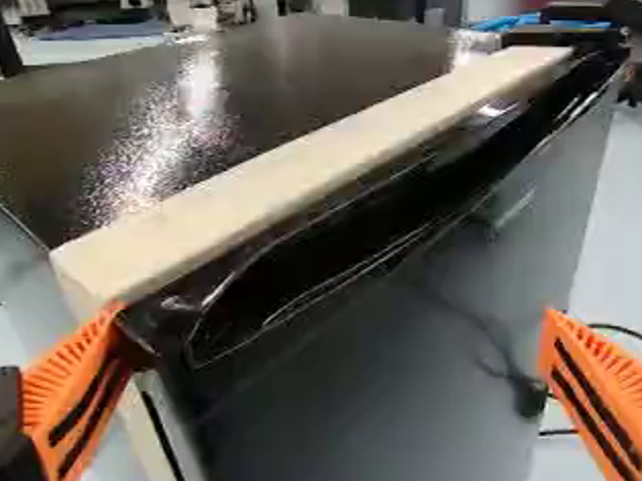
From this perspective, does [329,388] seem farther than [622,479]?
Yes

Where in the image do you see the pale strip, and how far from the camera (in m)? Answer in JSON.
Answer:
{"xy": [306, 166], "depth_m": 0.245}

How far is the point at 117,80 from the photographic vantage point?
1.338 ft

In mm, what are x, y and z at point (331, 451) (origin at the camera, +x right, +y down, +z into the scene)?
(6, 107, 255)

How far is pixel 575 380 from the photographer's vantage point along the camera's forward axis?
0.152m

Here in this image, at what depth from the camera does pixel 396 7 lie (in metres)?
3.152

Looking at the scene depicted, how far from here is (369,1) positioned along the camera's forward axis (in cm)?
319.5

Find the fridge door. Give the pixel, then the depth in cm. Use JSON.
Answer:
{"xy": [357, 459], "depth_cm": 28.1}

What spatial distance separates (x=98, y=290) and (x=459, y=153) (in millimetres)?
194

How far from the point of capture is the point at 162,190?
23.7cm

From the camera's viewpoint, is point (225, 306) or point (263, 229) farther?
point (263, 229)

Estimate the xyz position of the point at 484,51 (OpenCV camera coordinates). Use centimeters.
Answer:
(14.6, -16.8, 41.9)

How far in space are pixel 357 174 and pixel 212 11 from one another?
9.537 ft

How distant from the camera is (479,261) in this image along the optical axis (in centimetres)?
29.9

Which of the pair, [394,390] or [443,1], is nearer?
[394,390]

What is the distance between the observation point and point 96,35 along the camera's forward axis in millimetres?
5148

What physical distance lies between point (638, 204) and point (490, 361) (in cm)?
165.7

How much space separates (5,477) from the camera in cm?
11.3

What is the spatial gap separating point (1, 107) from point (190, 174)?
0.223 metres
